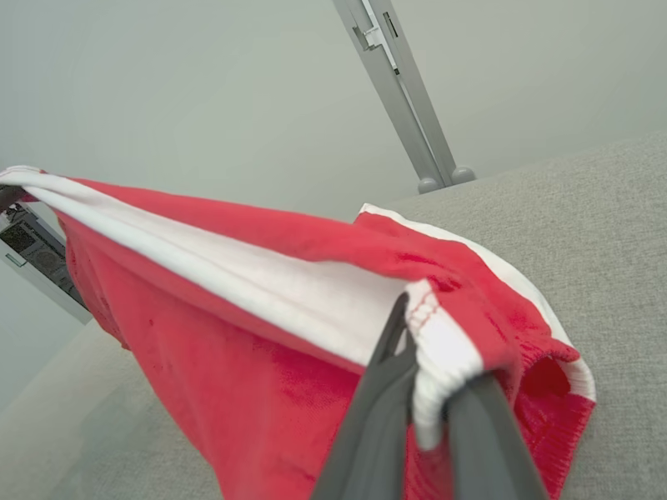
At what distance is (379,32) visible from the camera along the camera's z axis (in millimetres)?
614

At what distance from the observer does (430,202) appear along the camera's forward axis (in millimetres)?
385

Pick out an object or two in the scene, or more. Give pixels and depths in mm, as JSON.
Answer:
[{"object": "garment", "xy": [228, 346], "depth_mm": 171}]

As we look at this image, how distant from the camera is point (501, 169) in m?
0.667

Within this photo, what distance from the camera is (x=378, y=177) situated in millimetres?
767

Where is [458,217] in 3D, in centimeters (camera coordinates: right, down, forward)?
(10.1, -2.6, 32.6)

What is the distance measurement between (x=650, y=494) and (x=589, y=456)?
23 millimetres

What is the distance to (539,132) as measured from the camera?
606 millimetres

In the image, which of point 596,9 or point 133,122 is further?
point 133,122

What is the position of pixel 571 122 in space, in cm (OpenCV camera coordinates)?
(35.8, -19.5, 57.8)

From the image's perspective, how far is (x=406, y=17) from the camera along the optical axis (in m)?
0.586

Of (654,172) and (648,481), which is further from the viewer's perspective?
(654,172)

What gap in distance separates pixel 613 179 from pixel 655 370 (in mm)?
165

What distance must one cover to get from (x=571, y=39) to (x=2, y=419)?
0.835m

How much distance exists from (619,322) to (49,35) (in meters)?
1.009

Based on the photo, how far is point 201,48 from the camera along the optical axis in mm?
739

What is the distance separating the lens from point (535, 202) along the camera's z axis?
288 millimetres

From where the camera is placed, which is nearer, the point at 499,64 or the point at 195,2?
the point at 499,64
